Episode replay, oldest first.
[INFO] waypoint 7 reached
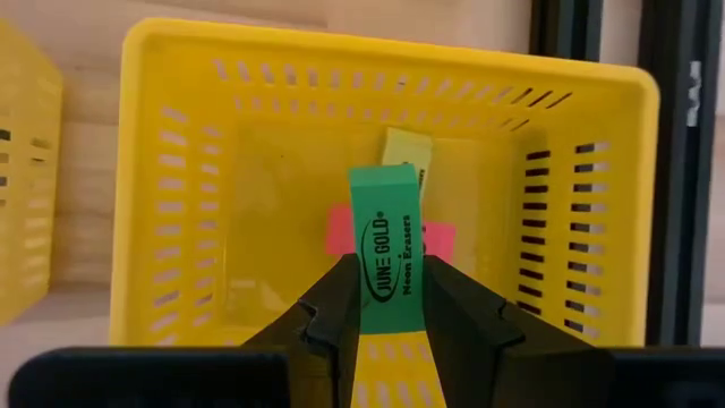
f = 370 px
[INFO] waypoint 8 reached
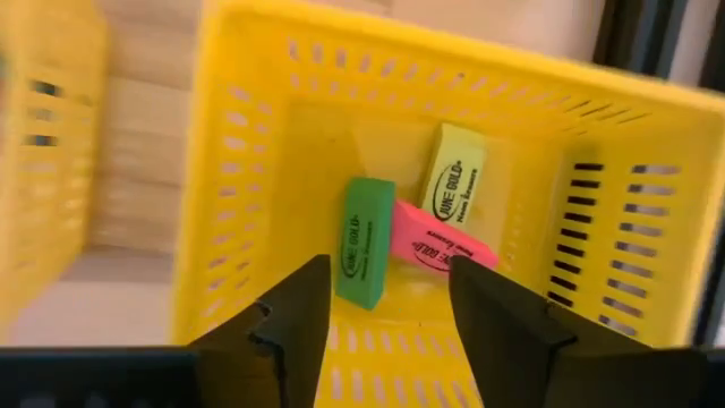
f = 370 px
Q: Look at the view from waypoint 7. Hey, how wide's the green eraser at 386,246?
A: 0.7 inches.
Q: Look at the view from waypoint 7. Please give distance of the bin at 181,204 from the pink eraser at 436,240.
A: 3.7 inches.
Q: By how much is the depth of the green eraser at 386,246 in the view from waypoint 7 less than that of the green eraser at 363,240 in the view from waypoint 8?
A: 1.5 inches.
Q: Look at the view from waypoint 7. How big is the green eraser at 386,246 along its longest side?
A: 1.8 inches.
